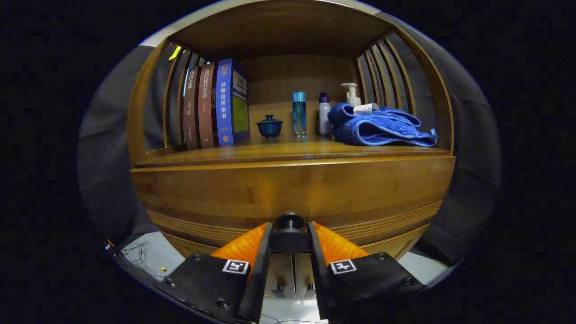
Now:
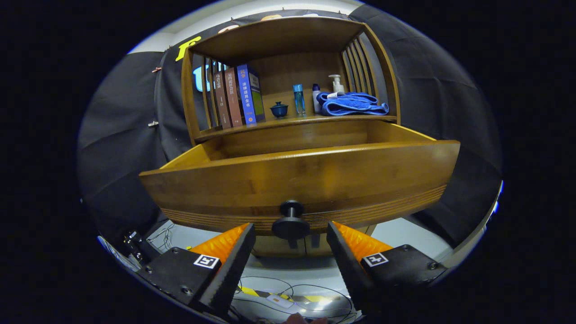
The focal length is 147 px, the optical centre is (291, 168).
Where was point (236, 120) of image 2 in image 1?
[206, 138]
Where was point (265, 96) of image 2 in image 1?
[253, 106]
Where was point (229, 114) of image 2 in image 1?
[196, 128]
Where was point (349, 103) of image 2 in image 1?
[391, 124]
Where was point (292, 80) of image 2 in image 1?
[292, 87]
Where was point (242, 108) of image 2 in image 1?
[215, 120]
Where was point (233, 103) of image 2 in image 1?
[204, 111]
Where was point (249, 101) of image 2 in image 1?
[227, 111]
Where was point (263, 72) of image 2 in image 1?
[256, 74]
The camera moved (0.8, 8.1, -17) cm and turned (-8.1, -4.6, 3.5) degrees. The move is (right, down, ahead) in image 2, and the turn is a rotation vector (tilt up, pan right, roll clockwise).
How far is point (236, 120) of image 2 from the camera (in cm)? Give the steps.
In image 1: (206, 138)
Lens distortion: too large to triangulate
Depth by eye ≈ 48.4 cm
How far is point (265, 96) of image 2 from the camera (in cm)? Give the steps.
In image 1: (253, 106)
Lens distortion: too large to triangulate
Depth by eye ≈ 58.3 cm
